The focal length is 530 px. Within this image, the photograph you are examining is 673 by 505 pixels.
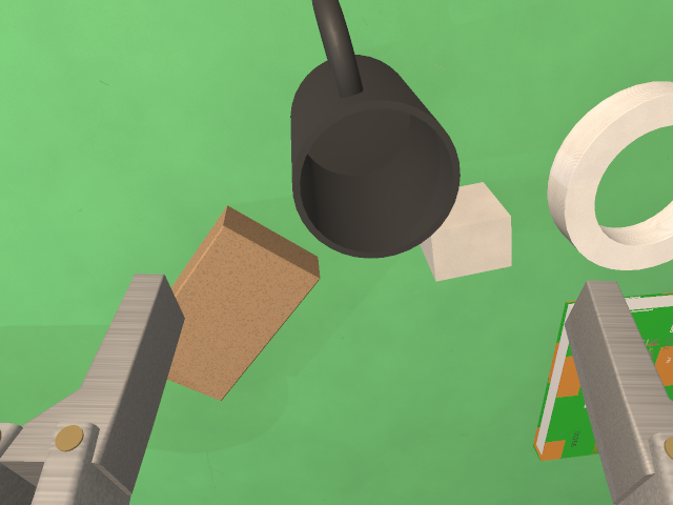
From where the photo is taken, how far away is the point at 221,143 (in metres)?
0.290

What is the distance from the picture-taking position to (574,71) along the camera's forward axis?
0.284 meters

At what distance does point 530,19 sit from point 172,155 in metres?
0.201

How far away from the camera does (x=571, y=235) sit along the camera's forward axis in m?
0.309

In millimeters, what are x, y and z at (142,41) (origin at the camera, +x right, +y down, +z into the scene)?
(-93, -101, 262)

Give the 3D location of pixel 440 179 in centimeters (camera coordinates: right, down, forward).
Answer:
(4.5, -3.2, 23.0)

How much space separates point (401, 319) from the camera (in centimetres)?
36.1

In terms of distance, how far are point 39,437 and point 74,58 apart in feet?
0.721

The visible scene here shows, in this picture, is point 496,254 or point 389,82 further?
point 496,254

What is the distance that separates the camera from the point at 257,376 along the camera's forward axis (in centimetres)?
37.5

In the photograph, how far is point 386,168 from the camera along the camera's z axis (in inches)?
11.58

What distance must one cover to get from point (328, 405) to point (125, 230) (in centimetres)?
19.0

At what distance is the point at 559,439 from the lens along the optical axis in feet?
1.362

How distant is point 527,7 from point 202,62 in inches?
6.57

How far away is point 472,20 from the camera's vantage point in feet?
0.876
